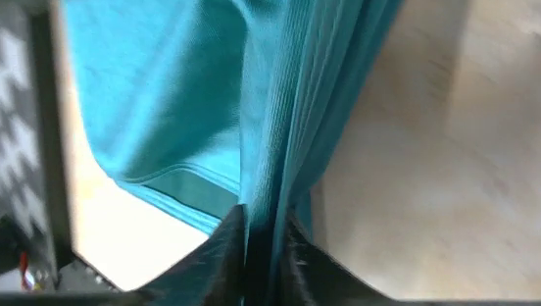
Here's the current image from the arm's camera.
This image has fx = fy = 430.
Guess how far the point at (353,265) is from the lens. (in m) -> 0.170
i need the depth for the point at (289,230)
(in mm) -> 113
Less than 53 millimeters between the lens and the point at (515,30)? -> no
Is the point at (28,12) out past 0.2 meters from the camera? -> yes
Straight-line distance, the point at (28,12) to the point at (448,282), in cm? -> 28.3
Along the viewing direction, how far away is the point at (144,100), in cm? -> 21.1
